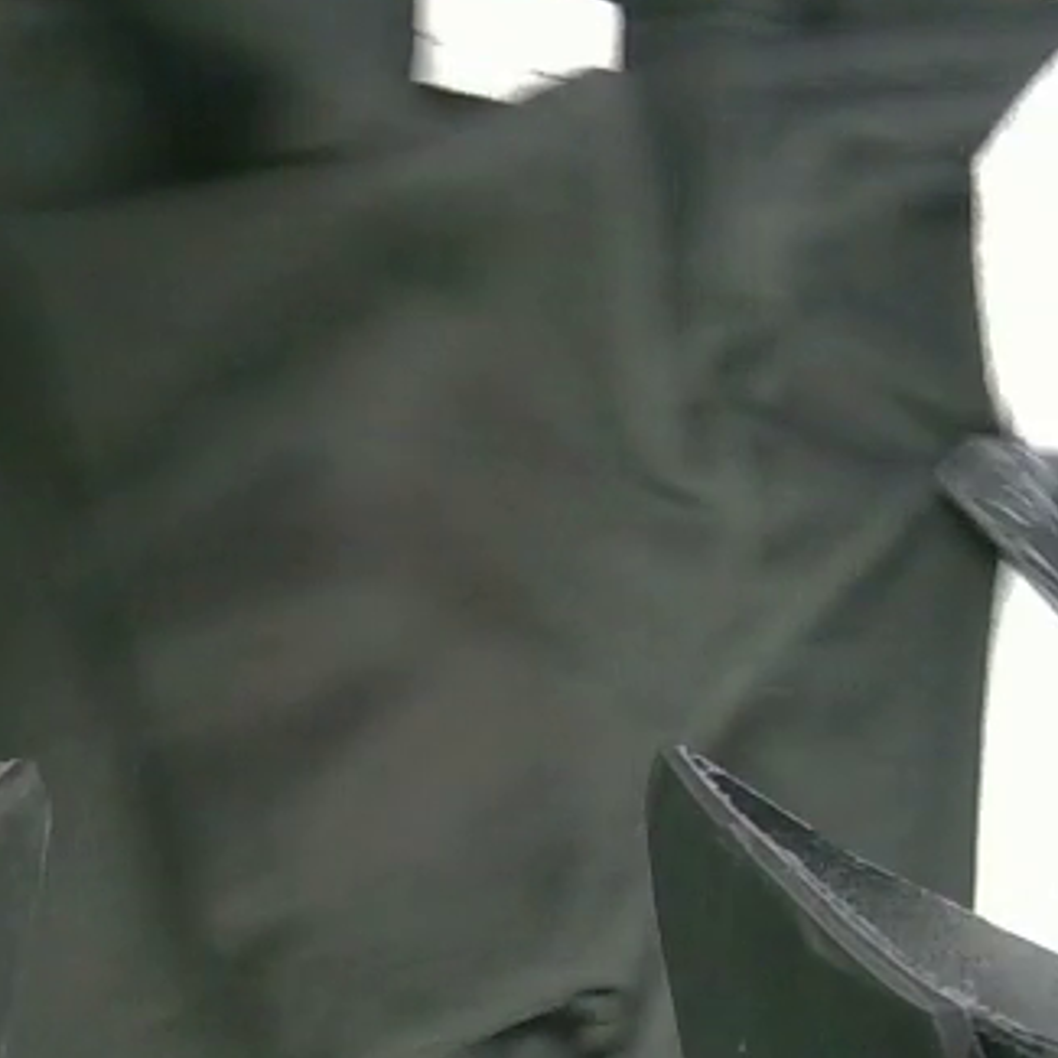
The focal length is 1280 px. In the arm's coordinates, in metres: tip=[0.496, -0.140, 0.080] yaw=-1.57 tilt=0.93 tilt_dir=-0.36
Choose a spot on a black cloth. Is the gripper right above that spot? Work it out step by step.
Black cloth: at (418, 457)
Where the gripper would land: (178, 738)
Error right in the image ~ 0.042 m
Error up in the image ~ 0.046 m
Image right, in the arm's axes = (cos(yaw), sin(yaw)) = (cos(-1.57), sin(-1.57)) = (0.001, -1.000)
Image up, in the arm's axes = (-sin(yaw), cos(yaw)) = (1.000, 0.001)
Move = error right * image right + error up * image up = 0.042 * (0.001, -1.000) + 0.046 * (1.000, 0.001) = (0.046, -0.042) m
Goal = tip + move = (0.496, -0.140) + (0.046, -0.042) = (0.542, -0.182) m
Length of the move = sqrt(0.046**2 + (-0.042)**2) = 0.062 m
Lined up (within 0.02 m)? 0.062 >= 0.02, so no
